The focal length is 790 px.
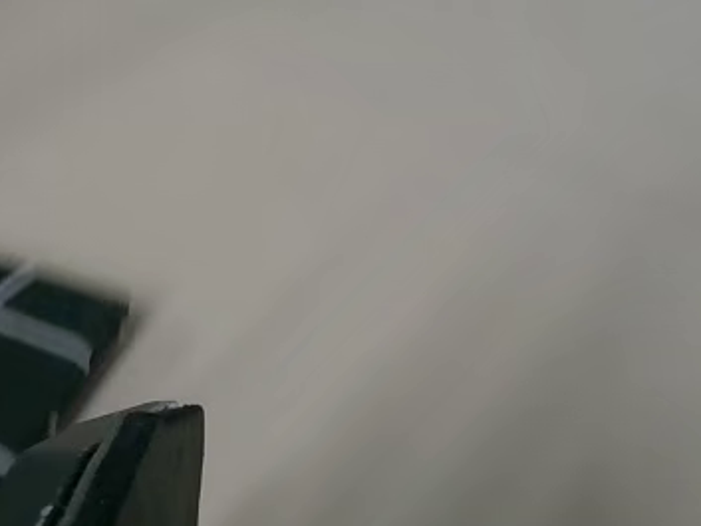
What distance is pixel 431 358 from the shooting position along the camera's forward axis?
8.28 inches

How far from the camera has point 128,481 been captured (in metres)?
0.070

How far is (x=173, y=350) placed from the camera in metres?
0.208

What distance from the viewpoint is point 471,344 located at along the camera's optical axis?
0.215 meters

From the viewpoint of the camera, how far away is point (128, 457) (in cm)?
7.3

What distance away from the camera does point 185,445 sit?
3.54 inches

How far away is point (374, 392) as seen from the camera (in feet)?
0.659

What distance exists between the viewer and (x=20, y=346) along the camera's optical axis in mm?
204

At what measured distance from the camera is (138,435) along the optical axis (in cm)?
7.7

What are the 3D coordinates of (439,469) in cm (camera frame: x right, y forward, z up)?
(2.1, 18.3, -4.9)
